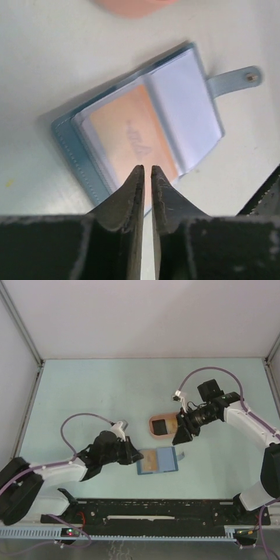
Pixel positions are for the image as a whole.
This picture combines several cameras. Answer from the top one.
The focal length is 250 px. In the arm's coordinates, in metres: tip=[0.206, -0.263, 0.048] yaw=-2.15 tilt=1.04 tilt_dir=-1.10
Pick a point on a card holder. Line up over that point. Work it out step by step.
Card holder: at (135, 122)
Going straight down, the gripper lands at: (115, 165)
Gap right in the picture ≈ 0.018 m
Gap up in the picture ≈ 0.030 m
Picture right, in the arm's axes = (cos(yaw), sin(yaw)) = (cos(-2.15), sin(-2.15)) = (-0.547, -0.837)
Picture up, in the arm's axes = (-sin(yaw), cos(yaw)) = (0.837, -0.547)
Move = gap right × picture right + gap up × picture up = 0.018 × (-0.547, -0.837) + 0.030 × (0.837, -0.547) = (0.015, -0.031) m
New position = tip + move = (0.206, -0.263) + (0.015, -0.031) = (0.221, -0.294) m
Distance to move = √(0.015² + (-0.031)²) = 0.034 m
Lined up already (within 0.02 m)? 0.034 ≥ 0.02, so no
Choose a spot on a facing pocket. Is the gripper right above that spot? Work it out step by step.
Facing pocket: at (189, 111)
Going straight down, the gripper lands at: (115, 165)
Gap right in the picture ≈ 0.080 m
Gap up in the picture ≈ 0.040 m
Picture right, in the arm's axes = (cos(yaw), sin(yaw)) = (cos(-2.15), sin(-2.15)) = (-0.547, -0.837)
Picture up, in the arm's axes = (-sin(yaw), cos(yaw)) = (0.837, -0.547)
Move = gap right × picture right + gap up × picture up = 0.080 × (-0.547, -0.837) + 0.040 × (0.837, -0.547) = (-0.010, -0.089) m
New position = tip + move = (0.206, -0.263) + (-0.010, -0.089) = (0.196, -0.352) m
Distance to move = √((-0.010)² + (-0.089)²) = 0.090 m
Lined up (within 0.02 m)? 0.090 ≥ 0.02, so no
